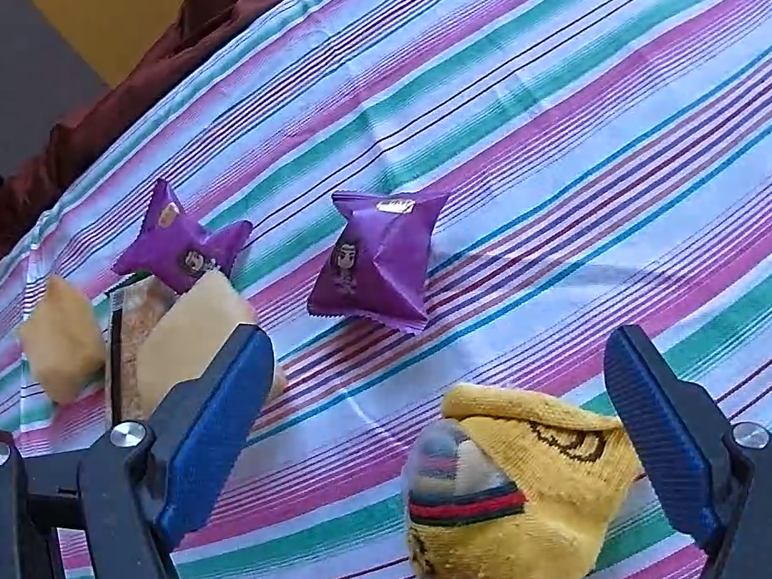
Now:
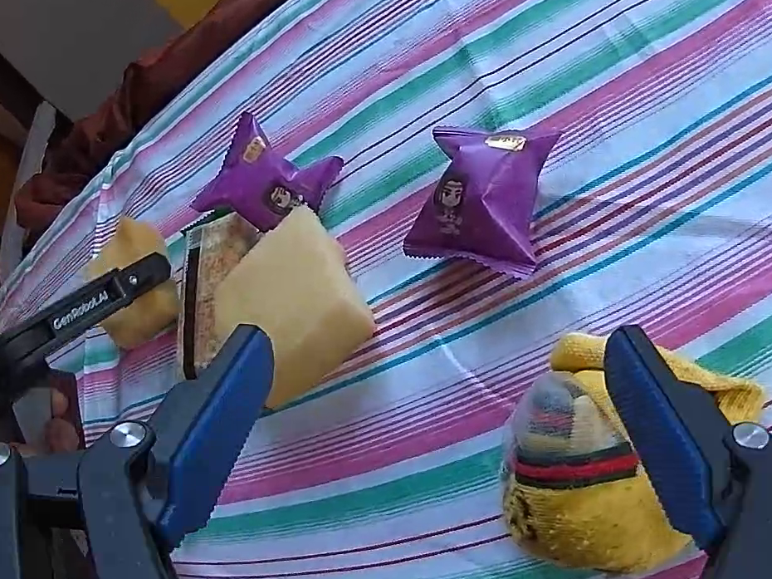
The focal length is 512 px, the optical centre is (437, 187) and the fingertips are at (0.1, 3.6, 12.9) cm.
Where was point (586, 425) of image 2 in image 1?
[470, 467]
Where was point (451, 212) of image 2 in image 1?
[347, 274]
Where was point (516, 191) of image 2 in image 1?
[407, 253]
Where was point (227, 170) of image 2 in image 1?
[144, 235]
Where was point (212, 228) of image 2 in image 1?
[133, 290]
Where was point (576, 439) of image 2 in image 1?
[461, 481]
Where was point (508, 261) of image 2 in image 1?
[402, 318]
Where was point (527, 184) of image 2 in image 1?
[417, 244]
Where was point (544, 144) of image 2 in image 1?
[432, 206]
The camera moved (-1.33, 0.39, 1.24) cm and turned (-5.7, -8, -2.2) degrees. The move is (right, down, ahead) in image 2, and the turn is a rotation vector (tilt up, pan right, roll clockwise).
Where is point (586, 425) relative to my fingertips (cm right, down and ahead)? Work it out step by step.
Match in image 1: (470, 467)
Lens distortion: too large to triangulate
Estimated depth ≈ 11.1 cm
Right of the camera ≈ 3.6 cm
Down from the camera ≈ 5.8 cm
From the fingertips = (right, down, depth) − fingertips = (3.6, 5.8, 11.1) − (0.1, 3.6, 12.9) = (3.5, 2.2, -1.8) cm
Between the fingers? maybe
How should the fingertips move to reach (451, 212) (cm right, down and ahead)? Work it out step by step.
Match in image 1: (347, 274)
Lens distortion: too large to triangulate
Estimated depth ≈ 18.4 cm
Right of the camera = (x − centre x) × depth ÷ focal length = (451 − 437) × 18.4 ÷ 512 = 0.5 cm
Down from the camera = (y − centre y) × depth ÷ focal length = (212 − 187) × 18.4 ÷ 512 = 0.9 cm
From the fingertips = (right, down, depth) − fingertips = (0.5, 0.9, 18.4) − (0.1, 3.6, 12.9) = (0.4, -2.7, 5.5) cm
Between the fingers? no
